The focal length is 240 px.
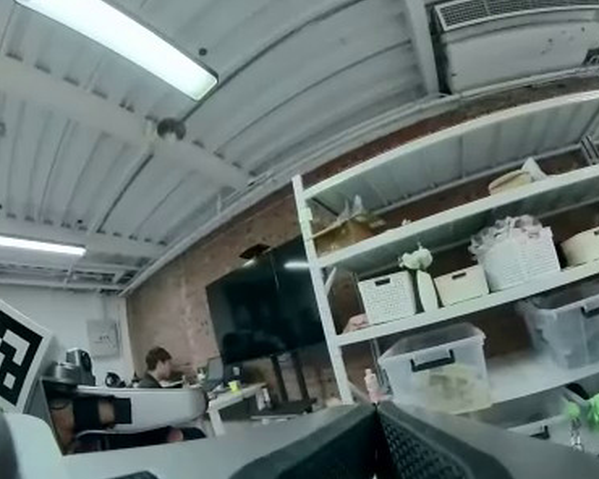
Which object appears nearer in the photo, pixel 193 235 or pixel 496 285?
pixel 496 285

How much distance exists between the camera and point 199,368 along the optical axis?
104.62 inches

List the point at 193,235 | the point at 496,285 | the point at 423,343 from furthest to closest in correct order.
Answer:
1. the point at 193,235
2. the point at 423,343
3. the point at 496,285

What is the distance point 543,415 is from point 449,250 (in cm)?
115.7

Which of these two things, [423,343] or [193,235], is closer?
[423,343]

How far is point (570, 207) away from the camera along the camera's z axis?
1015 mm

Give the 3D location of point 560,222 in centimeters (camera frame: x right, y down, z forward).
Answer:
(166.7, -20.4, 104.3)

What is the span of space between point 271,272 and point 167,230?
8.663 feet

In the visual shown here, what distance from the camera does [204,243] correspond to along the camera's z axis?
124.90 inches

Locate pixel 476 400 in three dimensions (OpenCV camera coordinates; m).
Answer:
(0.632, 0.595, 0.620)

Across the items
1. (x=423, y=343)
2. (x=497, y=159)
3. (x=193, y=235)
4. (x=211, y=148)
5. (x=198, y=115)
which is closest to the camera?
(x=423, y=343)

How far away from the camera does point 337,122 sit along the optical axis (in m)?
2.333

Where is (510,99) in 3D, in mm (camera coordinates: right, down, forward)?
(1601, -1267, 1447)

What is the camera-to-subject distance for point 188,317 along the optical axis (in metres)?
3.107

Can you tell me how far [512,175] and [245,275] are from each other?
180.9 centimetres

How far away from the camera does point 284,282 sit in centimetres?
164.2

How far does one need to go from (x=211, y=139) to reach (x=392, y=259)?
6.458ft

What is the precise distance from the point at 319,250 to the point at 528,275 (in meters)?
1.042

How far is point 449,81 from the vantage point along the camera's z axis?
5.186ft

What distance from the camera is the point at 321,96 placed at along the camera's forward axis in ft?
6.743

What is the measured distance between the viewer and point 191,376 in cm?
289.0

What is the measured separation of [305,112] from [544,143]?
1929mm

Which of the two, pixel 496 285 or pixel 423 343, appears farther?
pixel 423 343
